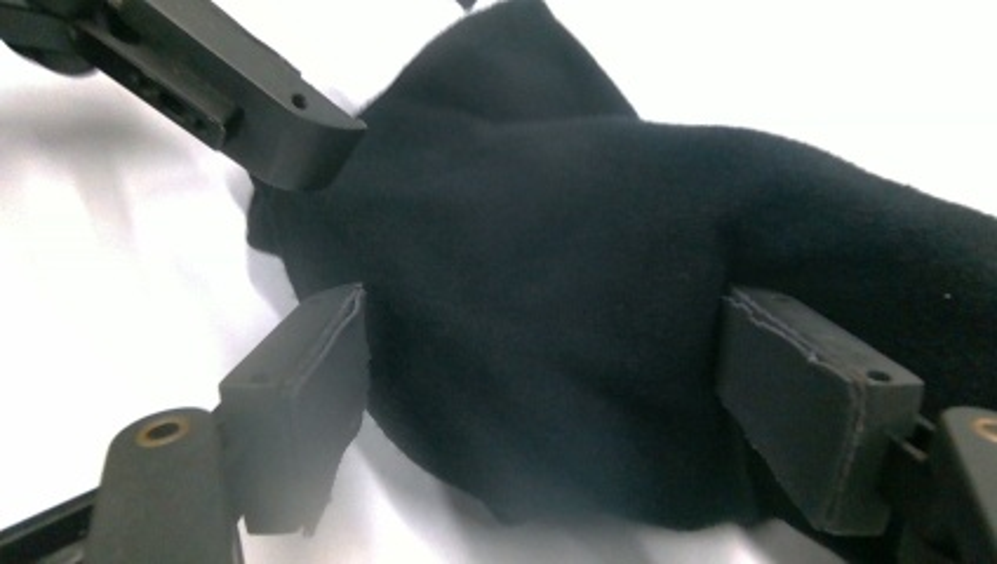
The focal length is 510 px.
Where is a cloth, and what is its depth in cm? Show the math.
Pixel: (565, 292)
Edge pixels: (521, 518), (708, 128)
Size in pixels = sqrt((708 - 521)**2 + (518 - 128)**2) = 433 px
Real size ~ 7.7 cm
Depth = focal length * real size / size in pixels = 510 * 7.7 / 433 = 9.1 cm
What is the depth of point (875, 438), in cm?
6.4
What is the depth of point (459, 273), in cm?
10.4
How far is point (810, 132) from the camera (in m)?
0.209
